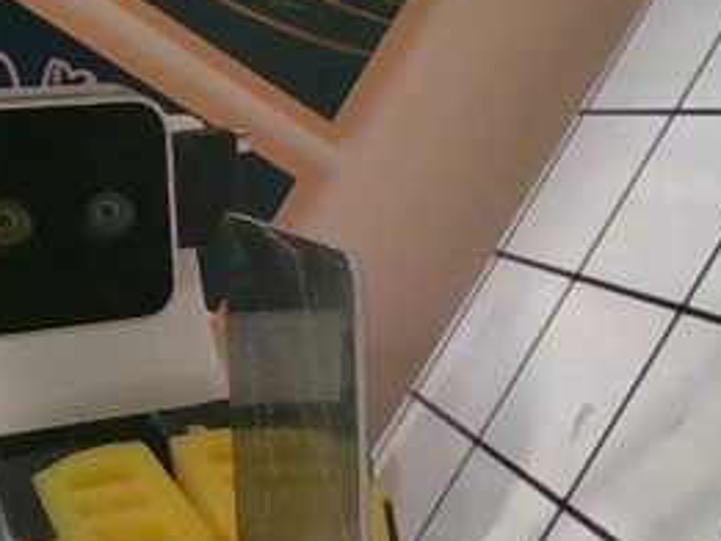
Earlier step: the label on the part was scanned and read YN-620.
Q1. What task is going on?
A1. Unclear, perhaps handling a thin flat panel

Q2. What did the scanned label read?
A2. YN-620

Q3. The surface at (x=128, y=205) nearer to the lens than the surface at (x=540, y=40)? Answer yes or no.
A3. yes

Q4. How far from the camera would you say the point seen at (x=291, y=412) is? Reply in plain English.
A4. The estimated depth of the point seen at (x=291, y=412) from the camera is 10.8 centimetres.

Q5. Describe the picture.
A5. A tilted close-up shows a black-fronted device with two round lenses, a greyish see-through panel, yellow slotted pieces and a white surface with a black grid.

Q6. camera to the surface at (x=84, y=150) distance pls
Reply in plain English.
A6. The surface at (x=84, y=150) appears at a camera distance of 19.5 centimetres.

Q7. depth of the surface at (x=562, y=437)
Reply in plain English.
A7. The picture puts the surface at (x=562, y=437) at a depth of 50.4 centimetres.

